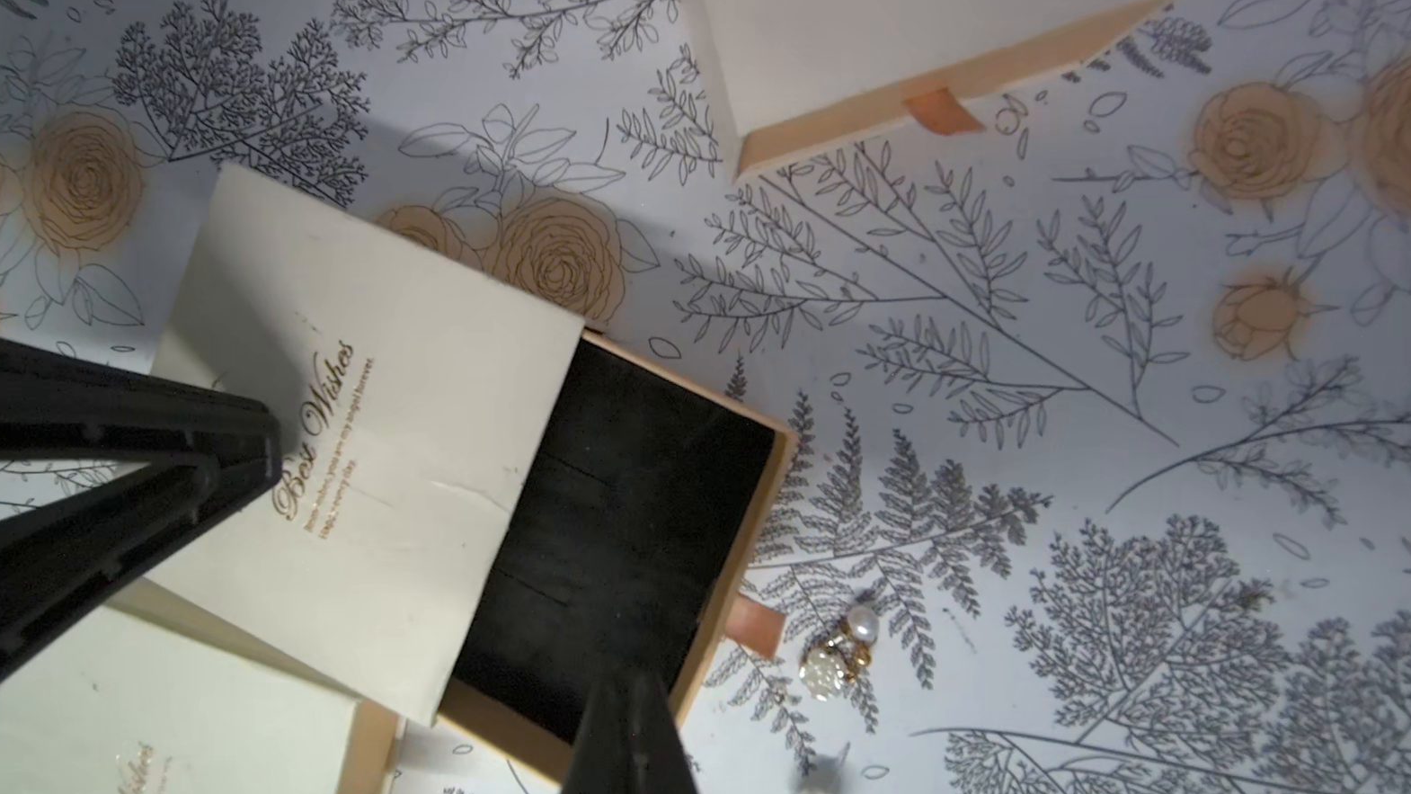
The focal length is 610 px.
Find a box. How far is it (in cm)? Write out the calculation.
Location: (488, 439)
Edge pixels: (345, 688), (520, 293)
Span in pixels = sqrt((520 - 345)^2 + (688 - 293)^2) = 432 px
Real span: about 9.1 cm
Distance = focal length * real span / span in pixels = 610 * 9.1 / 432 = 12.8 cm
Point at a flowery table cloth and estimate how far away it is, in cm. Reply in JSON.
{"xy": [1105, 334], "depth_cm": 15.0}
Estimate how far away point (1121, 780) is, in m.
0.150
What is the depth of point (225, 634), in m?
0.140
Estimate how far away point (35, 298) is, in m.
0.185
